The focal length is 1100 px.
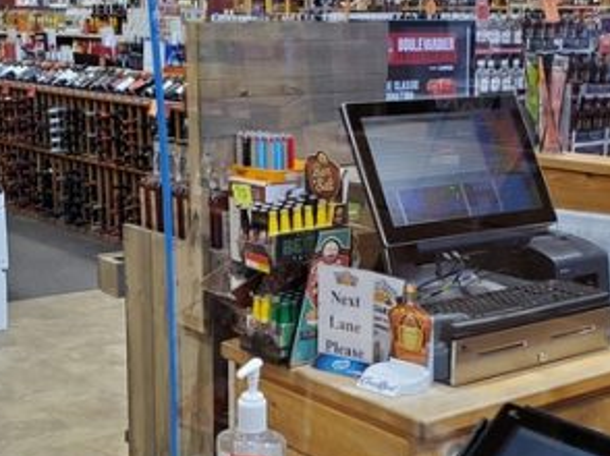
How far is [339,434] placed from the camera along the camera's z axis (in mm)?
1962

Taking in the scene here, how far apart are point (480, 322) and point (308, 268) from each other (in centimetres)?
34

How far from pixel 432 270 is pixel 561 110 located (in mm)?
1196

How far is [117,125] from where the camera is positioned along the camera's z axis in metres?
8.78

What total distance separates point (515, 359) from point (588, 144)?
44.3 inches

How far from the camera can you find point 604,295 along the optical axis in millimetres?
2170

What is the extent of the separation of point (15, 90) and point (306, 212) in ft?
28.4

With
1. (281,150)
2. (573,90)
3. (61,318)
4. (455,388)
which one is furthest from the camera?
(61,318)

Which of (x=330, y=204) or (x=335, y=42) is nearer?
(x=330, y=204)

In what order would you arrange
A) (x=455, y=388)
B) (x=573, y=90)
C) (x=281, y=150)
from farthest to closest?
1. (x=573, y=90)
2. (x=281, y=150)
3. (x=455, y=388)

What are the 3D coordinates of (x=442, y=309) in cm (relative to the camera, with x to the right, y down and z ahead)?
(25, 15, 197)

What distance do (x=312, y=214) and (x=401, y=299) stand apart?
0.26 meters

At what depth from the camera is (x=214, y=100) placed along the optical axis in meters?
2.52

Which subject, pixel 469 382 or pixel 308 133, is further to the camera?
pixel 308 133

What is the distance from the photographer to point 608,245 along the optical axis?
8.03 ft

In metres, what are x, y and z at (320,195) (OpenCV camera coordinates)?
(0.03, -0.06, 2.15)

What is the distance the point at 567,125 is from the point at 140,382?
1563 millimetres

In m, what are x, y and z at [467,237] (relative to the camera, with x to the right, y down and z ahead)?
(0.32, 0.02, 2.15)

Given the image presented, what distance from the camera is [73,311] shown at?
22.2ft

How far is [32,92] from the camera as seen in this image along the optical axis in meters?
9.91

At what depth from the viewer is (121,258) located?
3.80 metres

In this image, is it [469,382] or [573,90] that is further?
[573,90]

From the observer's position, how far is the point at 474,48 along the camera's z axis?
2.98 m
